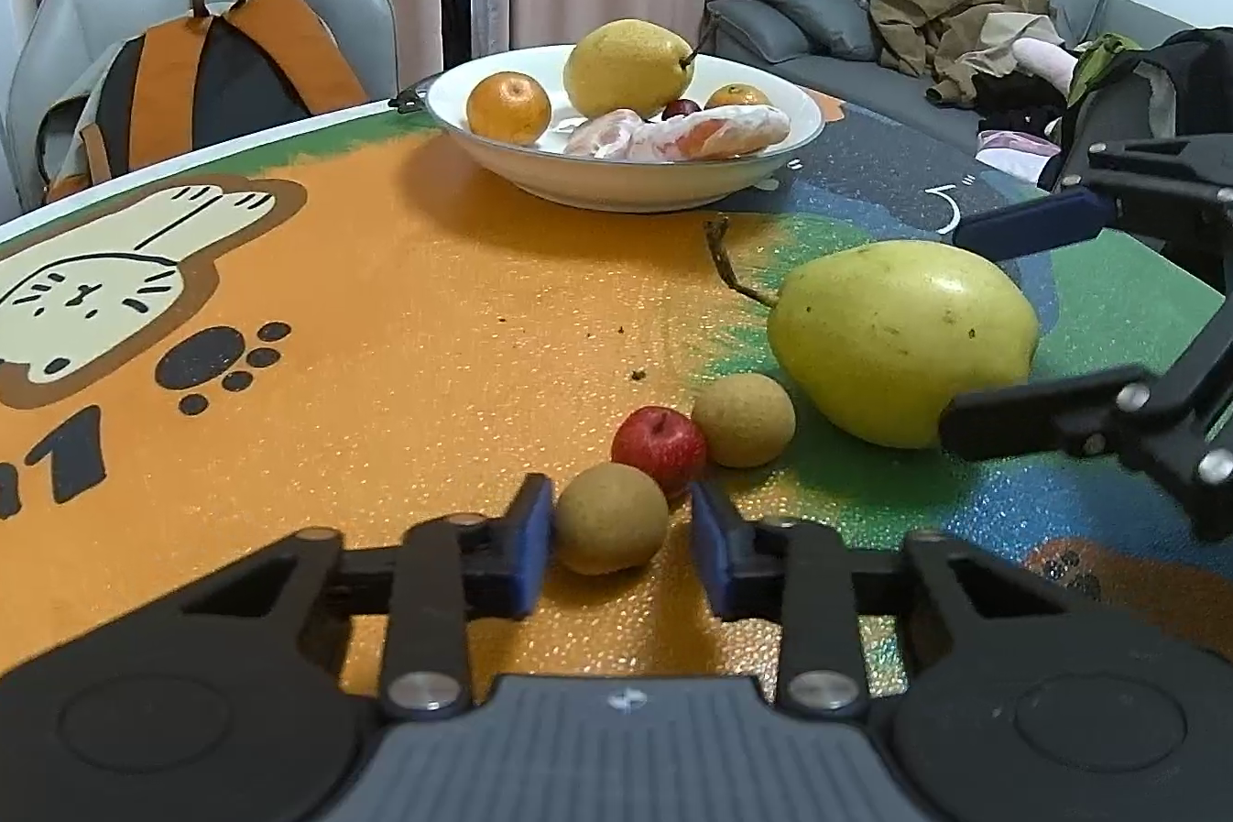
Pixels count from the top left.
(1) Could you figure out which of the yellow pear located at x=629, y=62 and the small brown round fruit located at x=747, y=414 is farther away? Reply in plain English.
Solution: Measured from the camera, the farther of the yellow pear located at x=629, y=62 and the small brown round fruit located at x=747, y=414 is the yellow pear.
